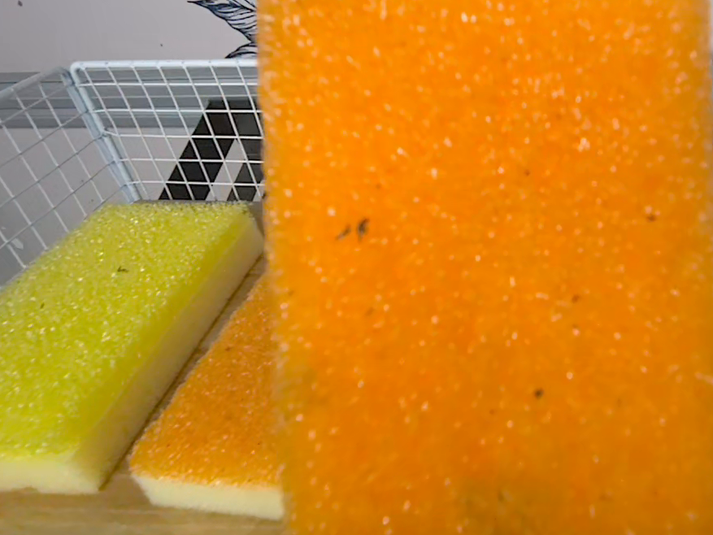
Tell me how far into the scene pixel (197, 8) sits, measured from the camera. 481 mm
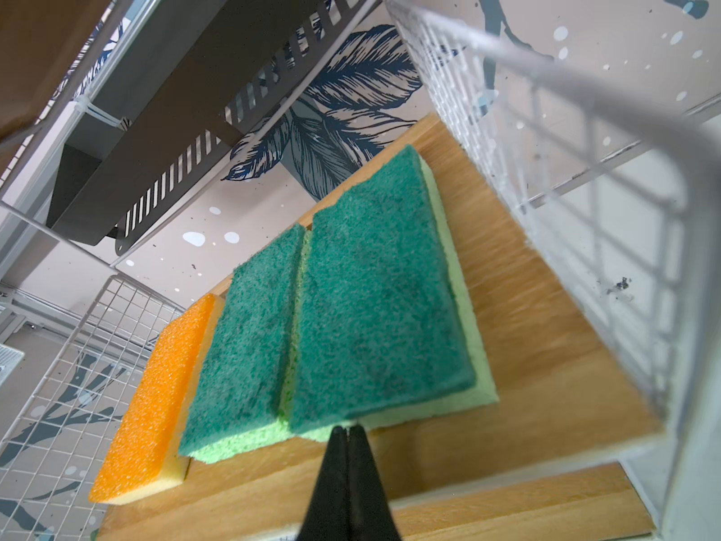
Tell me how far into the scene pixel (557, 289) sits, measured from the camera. 96 mm
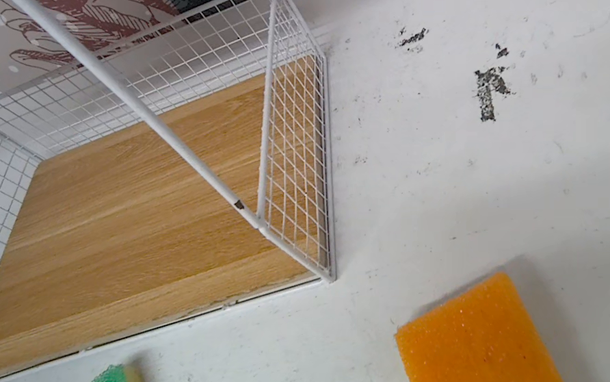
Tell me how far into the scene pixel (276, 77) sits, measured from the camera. 411 mm
